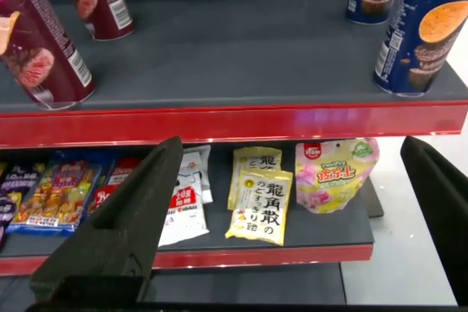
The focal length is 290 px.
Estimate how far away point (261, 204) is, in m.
0.699
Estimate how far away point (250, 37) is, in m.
0.413
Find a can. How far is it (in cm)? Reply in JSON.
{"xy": [426, 22], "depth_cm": 26.2}
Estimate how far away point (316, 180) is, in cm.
63.2
